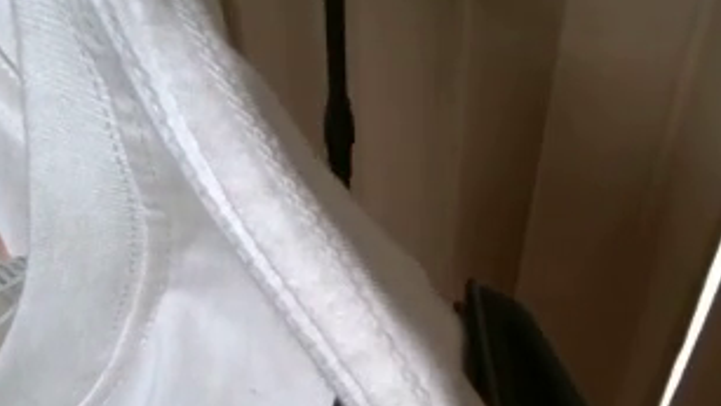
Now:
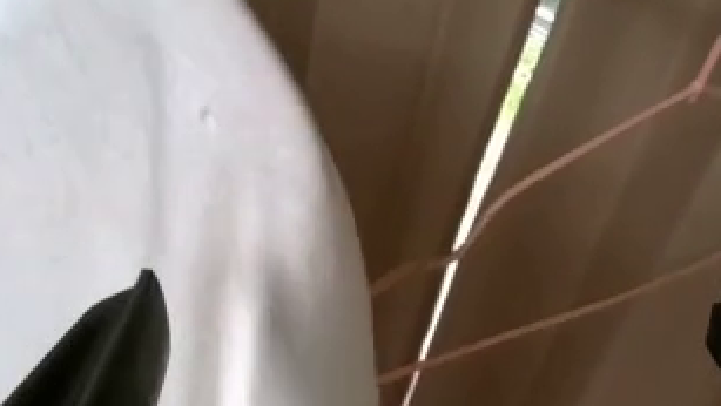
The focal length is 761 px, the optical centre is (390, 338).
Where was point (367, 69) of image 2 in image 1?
[618, 78]
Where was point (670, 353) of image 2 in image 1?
out of view
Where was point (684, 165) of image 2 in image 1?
out of view
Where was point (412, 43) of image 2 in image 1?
[669, 47]
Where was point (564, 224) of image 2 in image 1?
out of view
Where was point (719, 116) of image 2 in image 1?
out of view
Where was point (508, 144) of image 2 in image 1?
out of view
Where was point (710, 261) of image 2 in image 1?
out of view
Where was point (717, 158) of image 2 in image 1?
out of view
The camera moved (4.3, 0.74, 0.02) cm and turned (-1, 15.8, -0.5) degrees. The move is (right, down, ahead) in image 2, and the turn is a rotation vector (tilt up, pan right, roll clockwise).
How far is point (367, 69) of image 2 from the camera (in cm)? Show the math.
In image 1: (618, 78)
Lens distortion: small
Corrected for the turn = (618, 78) rotated by (1, -15.8, 0.5) degrees = (405, 75)
Parallax in x = 405 − 367 = 38 px
Pixels from centre = 405 − 390 = 15 px
Depth = (focal length × move right − pixels from centre × move ahead) ÷ parallax = (761 × 4.3 − 15 × 0.02) ÷ 38 = (3272.3 − 0.3) ÷ 38 = 3272 ÷ 38 = 86.1 cm
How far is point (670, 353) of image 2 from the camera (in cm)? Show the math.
In image 1: out of view, so can't triangulate
Depth by eye ≈ 73.9 cm
